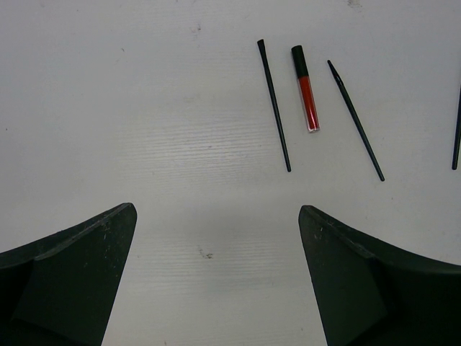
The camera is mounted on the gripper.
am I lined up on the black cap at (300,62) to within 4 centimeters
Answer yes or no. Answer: no
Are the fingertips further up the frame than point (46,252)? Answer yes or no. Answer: Yes.
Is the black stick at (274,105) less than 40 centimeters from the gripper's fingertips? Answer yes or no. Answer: yes
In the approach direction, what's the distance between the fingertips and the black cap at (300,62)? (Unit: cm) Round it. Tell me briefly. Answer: 23 centimeters along the approach axis.
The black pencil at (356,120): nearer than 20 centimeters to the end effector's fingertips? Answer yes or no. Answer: no
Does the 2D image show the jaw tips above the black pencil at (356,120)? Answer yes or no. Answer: No.
